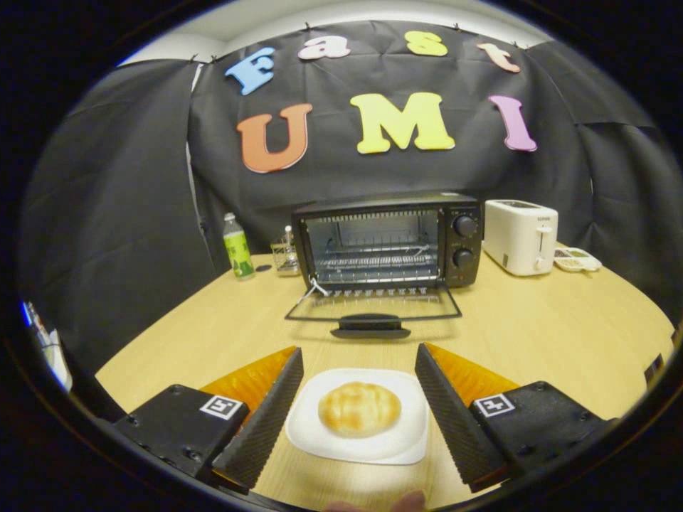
Seen from the camera, of the golden bread roll at (x=358, y=408) and the white toaster at (x=521, y=236) the further one is the white toaster.
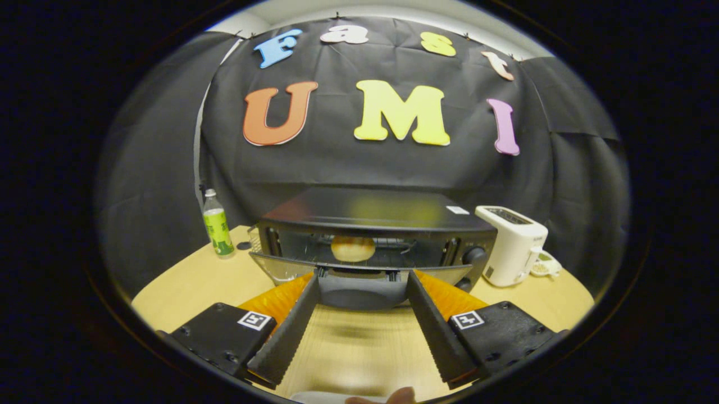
Seen from the camera, of the surface at (x=346, y=315) and the toaster oven at (x=373, y=233) the further one is the surface at (x=346, y=315).
